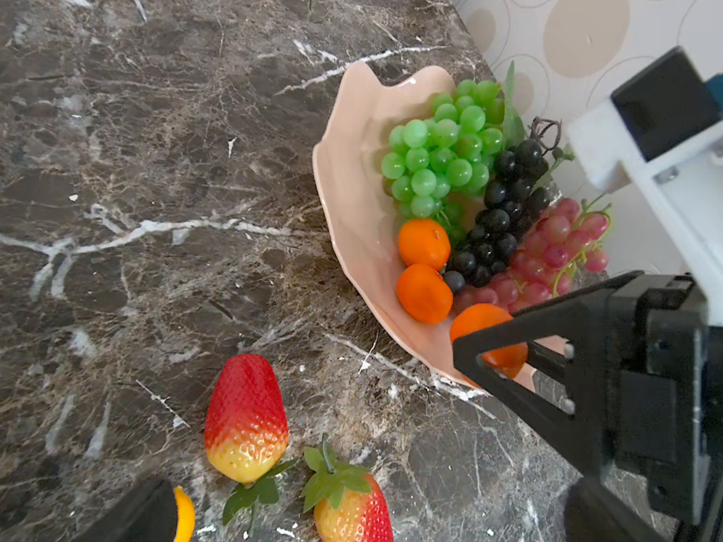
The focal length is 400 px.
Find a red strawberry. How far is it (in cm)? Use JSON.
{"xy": [245, 431], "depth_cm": 19.0}
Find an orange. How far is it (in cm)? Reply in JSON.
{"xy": [423, 290], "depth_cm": 27.5}
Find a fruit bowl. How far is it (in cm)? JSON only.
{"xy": [371, 106], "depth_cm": 30.8}
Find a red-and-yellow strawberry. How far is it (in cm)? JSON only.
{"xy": [344, 495], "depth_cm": 20.6}
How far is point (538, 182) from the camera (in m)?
0.321
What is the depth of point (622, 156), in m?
0.154
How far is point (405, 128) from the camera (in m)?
0.290
